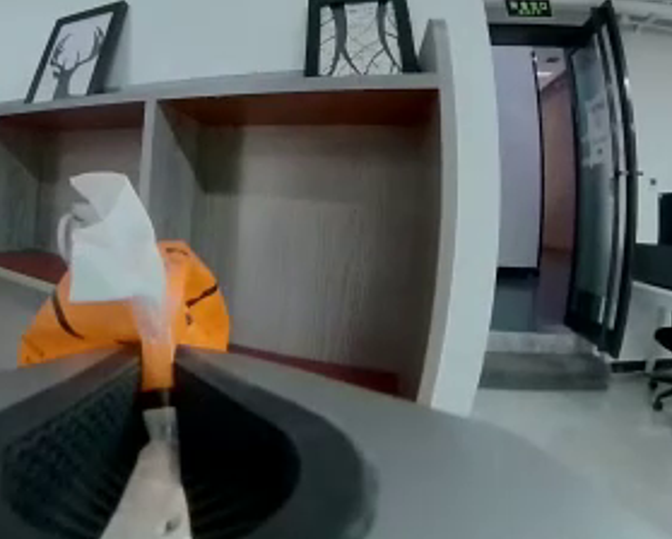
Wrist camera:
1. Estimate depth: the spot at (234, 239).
42.4 centimeters
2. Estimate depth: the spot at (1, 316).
48.1 centimeters
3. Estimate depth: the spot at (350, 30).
35.5 centimeters
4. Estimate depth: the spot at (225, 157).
41.0 centimeters
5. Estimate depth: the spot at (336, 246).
41.9 centimeters
